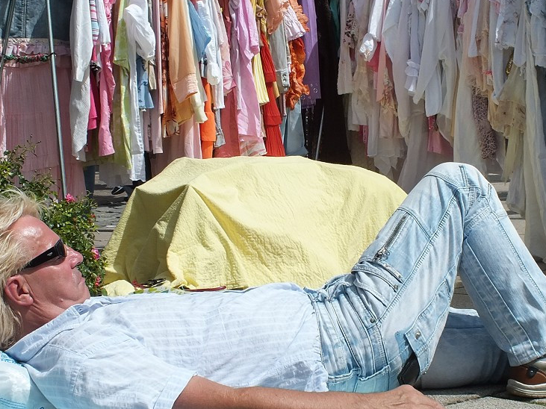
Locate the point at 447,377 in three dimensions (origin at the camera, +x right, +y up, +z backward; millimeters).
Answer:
(563, -560, -6075)

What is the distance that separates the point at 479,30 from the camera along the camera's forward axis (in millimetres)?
13459

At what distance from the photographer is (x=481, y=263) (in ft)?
18.5

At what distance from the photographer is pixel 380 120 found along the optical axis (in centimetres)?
1589

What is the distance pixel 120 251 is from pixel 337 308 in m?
4.05

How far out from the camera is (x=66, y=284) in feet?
17.9

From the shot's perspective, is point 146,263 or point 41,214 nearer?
point 41,214

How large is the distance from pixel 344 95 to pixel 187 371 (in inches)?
470

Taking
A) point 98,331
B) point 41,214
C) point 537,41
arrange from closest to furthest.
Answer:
1. point 98,331
2. point 41,214
3. point 537,41

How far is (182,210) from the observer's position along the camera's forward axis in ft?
29.3

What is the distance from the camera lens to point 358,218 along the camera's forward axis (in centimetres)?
954

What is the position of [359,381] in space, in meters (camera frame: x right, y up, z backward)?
(0.25, -0.51, -5.41)

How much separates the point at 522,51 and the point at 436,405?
24.8ft

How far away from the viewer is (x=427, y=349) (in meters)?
5.48

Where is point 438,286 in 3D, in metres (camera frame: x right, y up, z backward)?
(0.49, -0.24, -5.57)

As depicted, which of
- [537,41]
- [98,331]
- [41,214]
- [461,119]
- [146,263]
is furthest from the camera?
[461,119]

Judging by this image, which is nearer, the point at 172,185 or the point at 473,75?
the point at 172,185

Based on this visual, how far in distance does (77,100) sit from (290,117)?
3.97 metres

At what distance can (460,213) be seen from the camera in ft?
18.6

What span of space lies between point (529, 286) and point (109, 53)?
746 centimetres

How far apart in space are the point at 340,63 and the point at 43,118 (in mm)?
4091

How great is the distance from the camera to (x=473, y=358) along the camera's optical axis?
6.06 meters

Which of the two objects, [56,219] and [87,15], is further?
[87,15]
